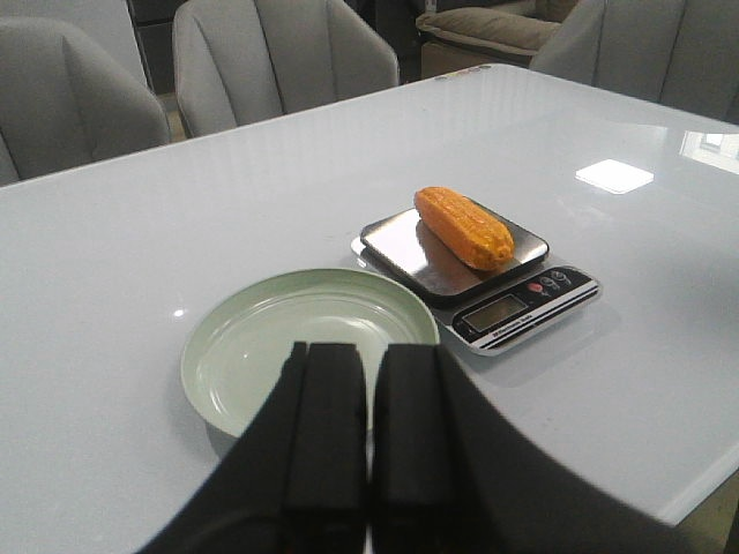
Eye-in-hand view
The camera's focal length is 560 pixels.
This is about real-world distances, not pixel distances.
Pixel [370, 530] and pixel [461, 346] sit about 0.398 meters from each other.
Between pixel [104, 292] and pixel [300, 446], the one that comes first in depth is pixel [300, 446].
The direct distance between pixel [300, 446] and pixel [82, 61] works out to 1.113 meters.
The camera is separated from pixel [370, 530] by 0.080 meters.
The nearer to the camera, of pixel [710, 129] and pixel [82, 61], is pixel [710, 129].
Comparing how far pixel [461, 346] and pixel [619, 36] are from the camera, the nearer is pixel [461, 346].
